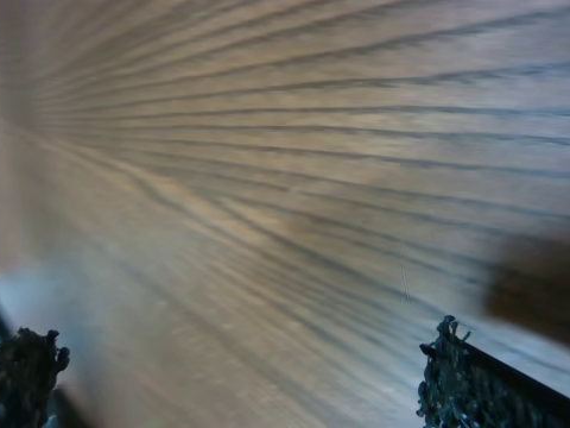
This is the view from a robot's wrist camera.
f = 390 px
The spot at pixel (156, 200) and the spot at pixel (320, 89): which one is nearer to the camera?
spot at pixel (320, 89)
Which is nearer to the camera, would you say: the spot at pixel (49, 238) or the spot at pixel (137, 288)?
spot at pixel (137, 288)
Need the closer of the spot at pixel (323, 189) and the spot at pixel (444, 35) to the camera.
spot at pixel (444, 35)
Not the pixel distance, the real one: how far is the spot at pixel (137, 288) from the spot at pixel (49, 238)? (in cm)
17.5
